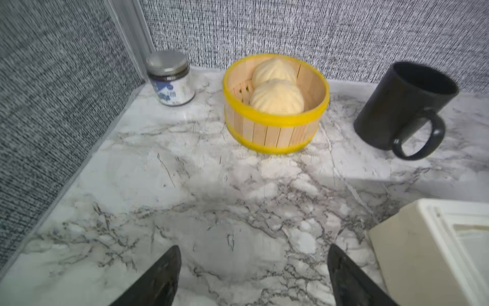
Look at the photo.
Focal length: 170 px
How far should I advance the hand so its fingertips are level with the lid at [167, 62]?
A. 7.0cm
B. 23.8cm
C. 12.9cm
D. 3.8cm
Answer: B
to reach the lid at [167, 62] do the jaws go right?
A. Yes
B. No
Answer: B
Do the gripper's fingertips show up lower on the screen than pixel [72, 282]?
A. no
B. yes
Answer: A
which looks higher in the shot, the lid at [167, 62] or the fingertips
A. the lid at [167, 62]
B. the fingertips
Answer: A
